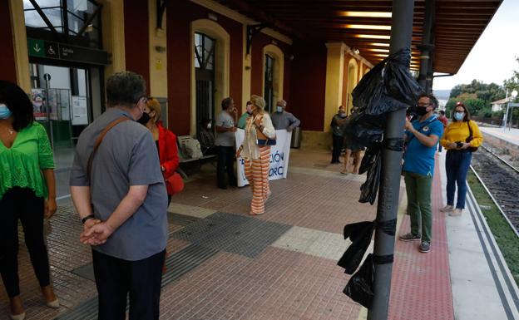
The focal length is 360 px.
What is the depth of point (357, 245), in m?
2.053
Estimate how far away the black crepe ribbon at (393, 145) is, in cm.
171.3
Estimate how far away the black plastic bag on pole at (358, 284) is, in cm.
192.7
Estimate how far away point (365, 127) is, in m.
1.906
